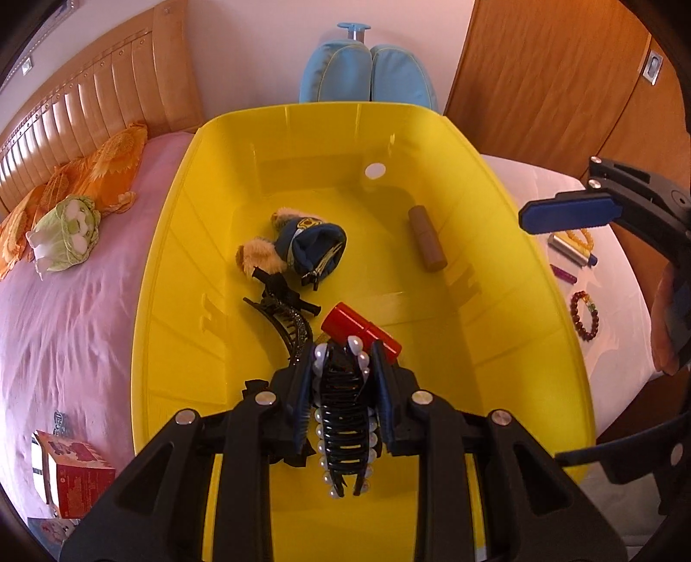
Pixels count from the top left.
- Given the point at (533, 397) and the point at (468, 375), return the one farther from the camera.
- the point at (468, 375)
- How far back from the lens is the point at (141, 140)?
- 65.8 cm
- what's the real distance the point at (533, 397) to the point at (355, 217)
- 24.5 cm
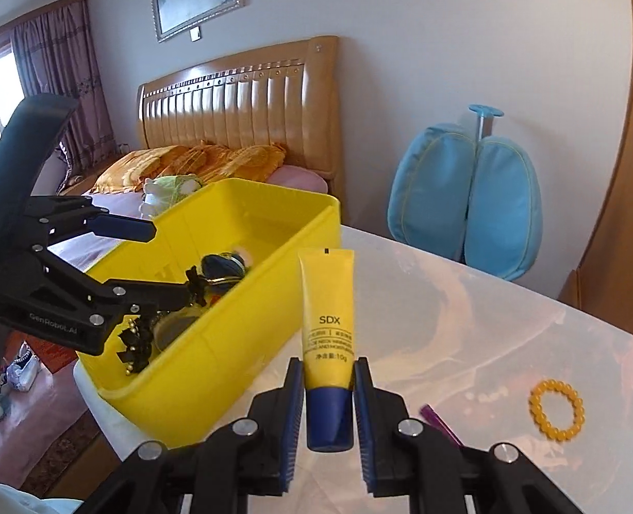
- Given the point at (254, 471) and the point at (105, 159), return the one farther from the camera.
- the point at (105, 159)
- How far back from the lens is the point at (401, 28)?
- 87.9 cm
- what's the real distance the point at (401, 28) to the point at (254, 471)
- 123.8 cm
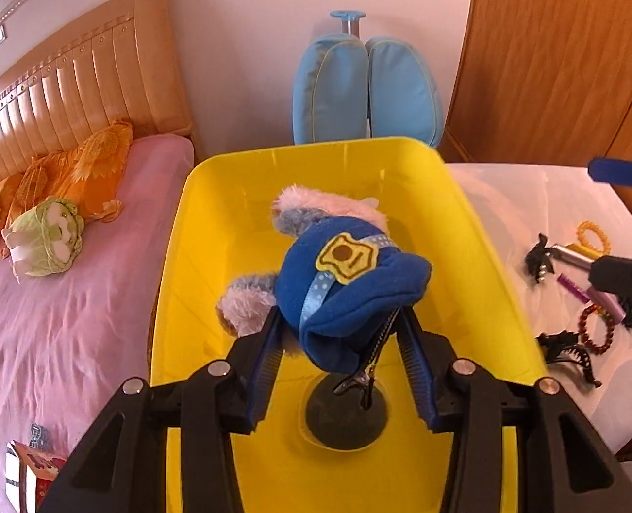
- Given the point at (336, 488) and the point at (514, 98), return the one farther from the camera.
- the point at (514, 98)
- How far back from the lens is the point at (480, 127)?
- 91.0 cm
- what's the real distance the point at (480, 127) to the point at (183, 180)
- 107.3 cm
